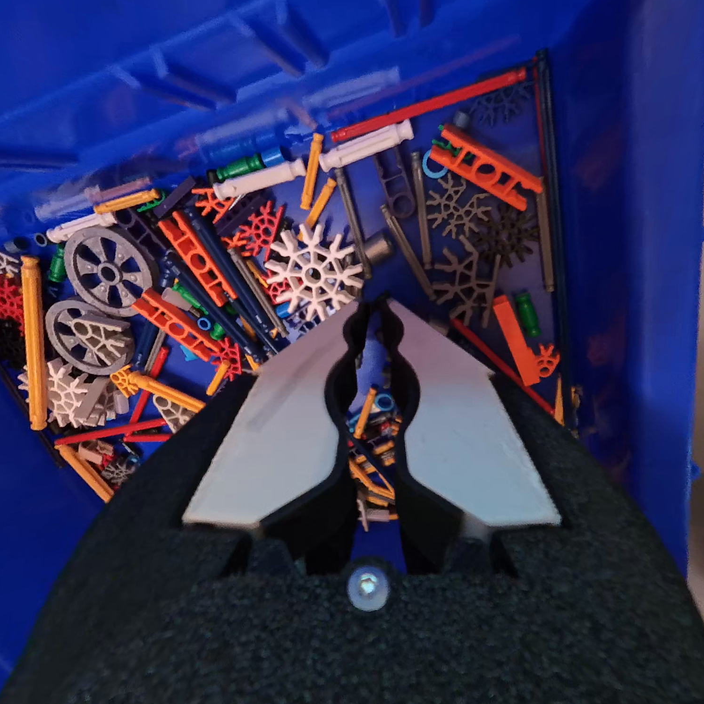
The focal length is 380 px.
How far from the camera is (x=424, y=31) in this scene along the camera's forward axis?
0.079m

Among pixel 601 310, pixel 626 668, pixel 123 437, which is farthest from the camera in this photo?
pixel 123 437

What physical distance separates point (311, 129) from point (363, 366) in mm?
93

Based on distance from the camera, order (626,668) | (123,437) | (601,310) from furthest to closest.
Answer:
(123,437), (601,310), (626,668)

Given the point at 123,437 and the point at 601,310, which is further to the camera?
the point at 123,437

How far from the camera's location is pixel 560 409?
0.158 m

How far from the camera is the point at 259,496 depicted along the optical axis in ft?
0.226

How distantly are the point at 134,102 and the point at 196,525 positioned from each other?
82mm

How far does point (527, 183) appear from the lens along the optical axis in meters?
0.119

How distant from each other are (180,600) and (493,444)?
0.058 m

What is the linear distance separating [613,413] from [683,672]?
0.309ft

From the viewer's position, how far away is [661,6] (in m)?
0.068

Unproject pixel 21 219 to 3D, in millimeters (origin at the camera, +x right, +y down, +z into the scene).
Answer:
(-118, -48, 144)

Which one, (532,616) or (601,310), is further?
(601,310)

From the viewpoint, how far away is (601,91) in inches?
3.42

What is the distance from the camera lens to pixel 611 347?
113 mm

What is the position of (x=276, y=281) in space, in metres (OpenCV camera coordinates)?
(-0.030, -0.029, 0.157)

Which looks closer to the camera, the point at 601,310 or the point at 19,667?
the point at 19,667

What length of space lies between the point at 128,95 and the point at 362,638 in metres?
0.100

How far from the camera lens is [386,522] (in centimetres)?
20.6

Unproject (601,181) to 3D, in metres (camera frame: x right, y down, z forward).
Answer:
(0.067, -0.046, 0.096)

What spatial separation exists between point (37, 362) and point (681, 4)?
0.821ft

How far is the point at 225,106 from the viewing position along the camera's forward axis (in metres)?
0.090
